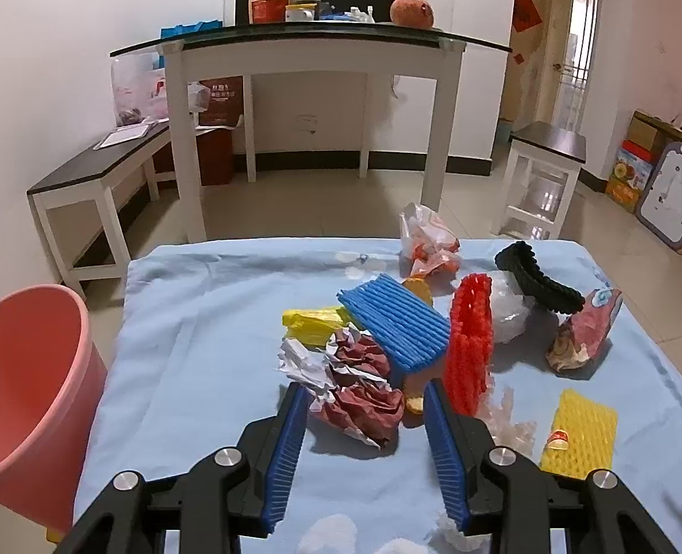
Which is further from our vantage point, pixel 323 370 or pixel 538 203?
pixel 538 203

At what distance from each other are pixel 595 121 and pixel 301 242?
2822 millimetres

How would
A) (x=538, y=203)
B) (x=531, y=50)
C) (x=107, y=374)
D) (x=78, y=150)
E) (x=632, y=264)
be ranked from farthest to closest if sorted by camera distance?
(x=531, y=50), (x=538, y=203), (x=632, y=264), (x=78, y=150), (x=107, y=374)

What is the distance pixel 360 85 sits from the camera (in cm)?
169.0

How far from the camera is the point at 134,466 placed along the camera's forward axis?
17.2 centimetres

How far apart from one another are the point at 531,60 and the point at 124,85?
3.270 meters

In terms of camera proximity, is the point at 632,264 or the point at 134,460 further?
the point at 632,264

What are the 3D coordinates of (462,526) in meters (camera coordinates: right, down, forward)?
(0.025, 0.053, 0.059)

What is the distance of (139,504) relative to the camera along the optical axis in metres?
0.056

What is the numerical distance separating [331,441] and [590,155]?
2933 mm

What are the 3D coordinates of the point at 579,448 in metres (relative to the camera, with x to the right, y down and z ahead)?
(0.152, 0.109, 0.170)

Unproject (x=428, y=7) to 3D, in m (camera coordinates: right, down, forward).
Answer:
(0.147, -0.499, 0.497)

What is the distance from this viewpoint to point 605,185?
209.6 centimetres

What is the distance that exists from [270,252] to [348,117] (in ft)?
5.512

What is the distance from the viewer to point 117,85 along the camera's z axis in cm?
114.4

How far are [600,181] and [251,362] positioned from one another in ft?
9.323

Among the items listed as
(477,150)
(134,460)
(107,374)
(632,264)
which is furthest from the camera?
(477,150)

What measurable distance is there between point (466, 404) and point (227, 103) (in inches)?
69.80

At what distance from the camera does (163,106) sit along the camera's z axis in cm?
126.5

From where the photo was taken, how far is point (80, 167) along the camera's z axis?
823 mm

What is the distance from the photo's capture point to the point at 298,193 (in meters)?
1.672

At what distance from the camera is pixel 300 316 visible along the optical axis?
0.860 ft

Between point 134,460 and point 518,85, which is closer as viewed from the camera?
point 134,460
